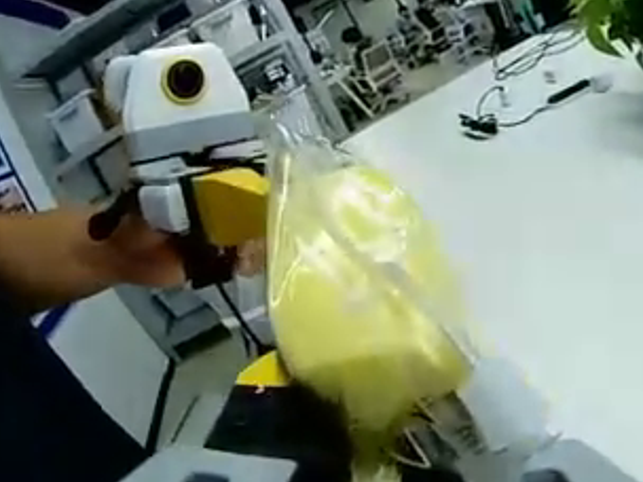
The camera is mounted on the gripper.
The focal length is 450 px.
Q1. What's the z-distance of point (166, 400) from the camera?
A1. 2.29m

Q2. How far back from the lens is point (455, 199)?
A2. 0.75m

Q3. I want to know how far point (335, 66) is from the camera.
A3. 5.24m

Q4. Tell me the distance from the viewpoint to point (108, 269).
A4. 0.32m

